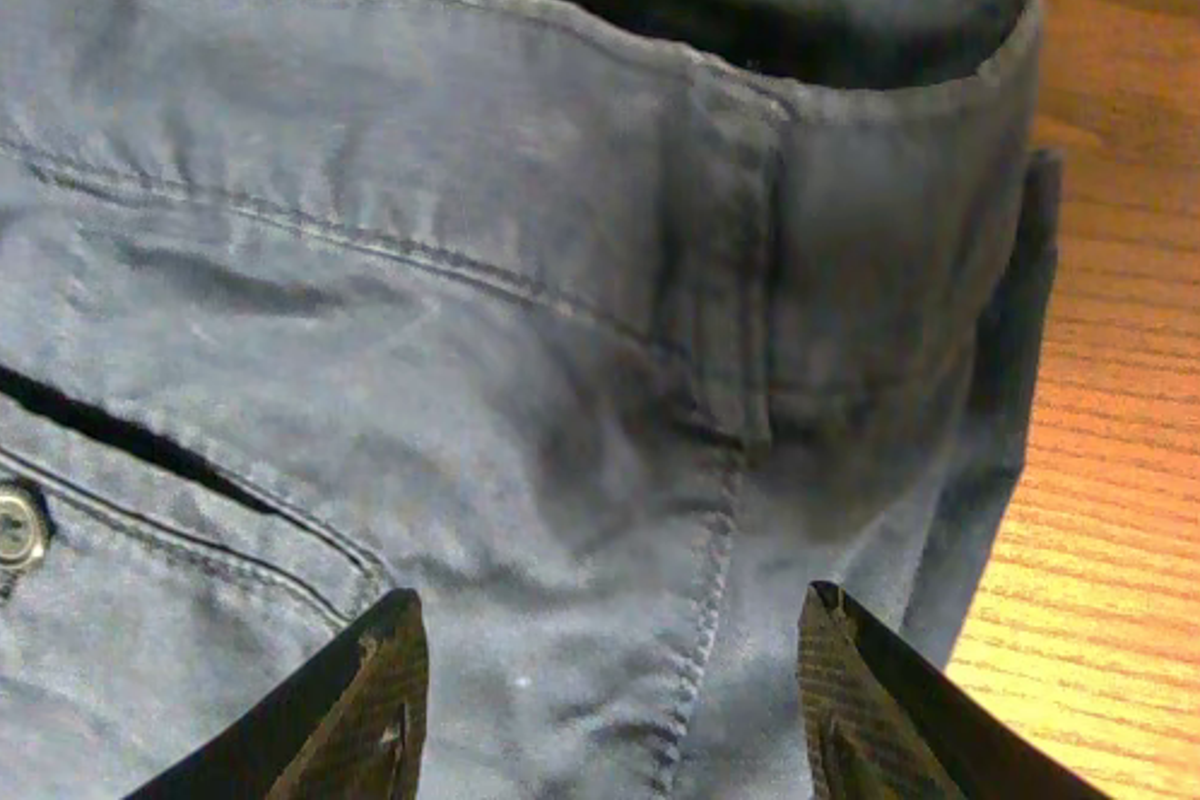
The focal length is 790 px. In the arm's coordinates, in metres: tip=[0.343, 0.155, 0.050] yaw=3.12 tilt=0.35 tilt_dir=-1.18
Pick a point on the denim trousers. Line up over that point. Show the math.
Denim trousers: at (478, 256)
Spot straight below the gripper: (642, 536)
Offset right in the picture ≈ -0.028 m
Offset up in the picture ≈ 0.048 m
Picture right, in the arm's axes = (cos(yaw), sin(yaw)) = (cos(3.12), sin(3.12)) = (-1.000, 0.022)
Picture up, in the arm's axes = (-sin(yaw), cos(yaw)) = (-0.022, -1.000)
Move = offset right × picture right + offset up × picture up = -0.028 × (-1.000, 0.022) + 0.048 × (-0.022, -1.000) = (0.027, -0.049) m
Target = tip + move = (0.343, 0.155) + (0.027, -0.049) = (0.370, 0.106) m
Distance to move = √(0.027² + (-0.049)²) = 0.056 m
Lined up already (within 0.02 m)? 0.056 ≥ 0.02, so no
